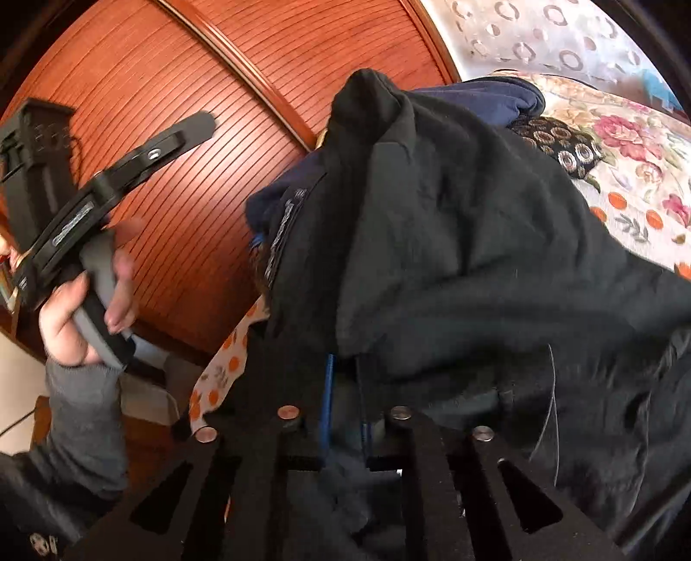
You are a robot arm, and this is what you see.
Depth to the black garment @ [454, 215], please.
Maybe 11 centimetres.
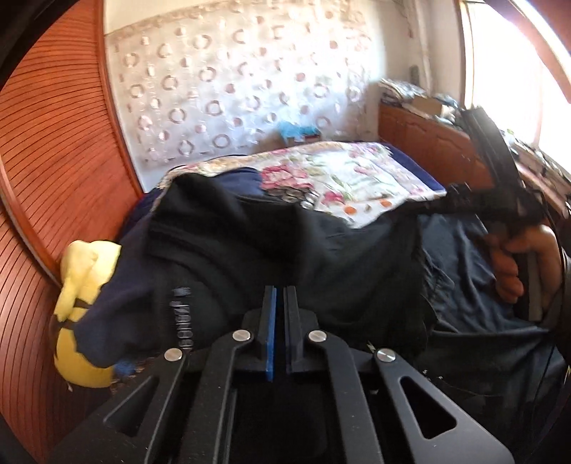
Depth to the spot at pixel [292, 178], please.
Maybe 97 centimetres.
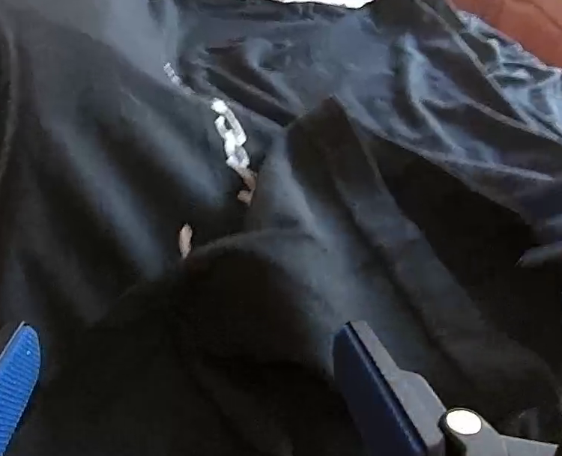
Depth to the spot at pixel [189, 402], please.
Maybe 13 centimetres.
